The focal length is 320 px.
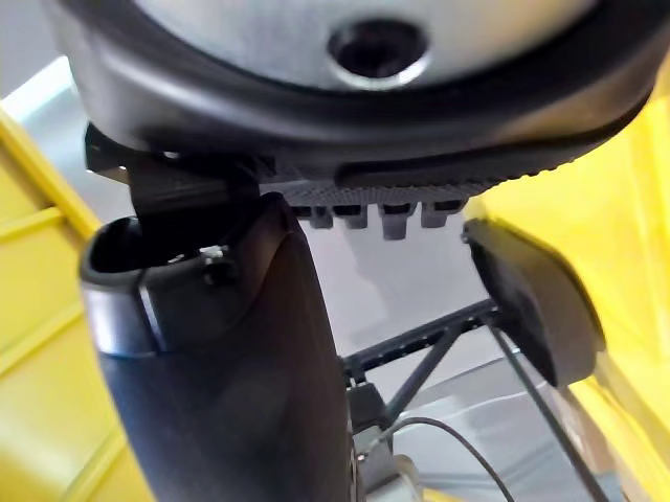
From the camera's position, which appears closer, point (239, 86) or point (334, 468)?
point (239, 86)

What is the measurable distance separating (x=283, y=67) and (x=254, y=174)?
0.093 ft

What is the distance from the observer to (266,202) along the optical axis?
0.213ft

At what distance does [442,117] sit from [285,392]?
0.186 ft

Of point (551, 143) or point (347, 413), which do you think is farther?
point (347, 413)

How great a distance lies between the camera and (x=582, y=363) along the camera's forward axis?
11.67 inches

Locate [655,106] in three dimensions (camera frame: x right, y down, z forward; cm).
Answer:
(12.6, -6.0, 12.3)

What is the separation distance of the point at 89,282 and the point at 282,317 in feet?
0.102

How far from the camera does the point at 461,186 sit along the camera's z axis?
2.86 inches

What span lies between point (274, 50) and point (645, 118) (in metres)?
0.166

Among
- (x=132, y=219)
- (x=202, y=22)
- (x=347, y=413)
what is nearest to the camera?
(x=202, y=22)

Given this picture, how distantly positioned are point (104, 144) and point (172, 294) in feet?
0.132

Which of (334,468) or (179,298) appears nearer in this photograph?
(179,298)

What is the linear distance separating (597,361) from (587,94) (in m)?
0.348

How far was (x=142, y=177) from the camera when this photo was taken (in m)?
0.061

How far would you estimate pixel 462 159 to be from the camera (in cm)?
6.1

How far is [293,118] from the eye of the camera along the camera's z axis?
5.0cm

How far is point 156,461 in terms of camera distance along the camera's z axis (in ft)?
0.179

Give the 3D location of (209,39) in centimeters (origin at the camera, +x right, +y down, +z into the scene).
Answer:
(-1.8, -3.0, 4.4)

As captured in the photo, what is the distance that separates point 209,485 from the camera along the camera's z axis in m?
0.057

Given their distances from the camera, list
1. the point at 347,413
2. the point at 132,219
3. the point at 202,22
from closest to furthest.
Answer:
1. the point at 202,22
2. the point at 132,219
3. the point at 347,413

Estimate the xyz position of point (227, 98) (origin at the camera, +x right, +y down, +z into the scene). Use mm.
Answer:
(-17, -24, 48)

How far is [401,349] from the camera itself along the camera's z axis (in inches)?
27.55
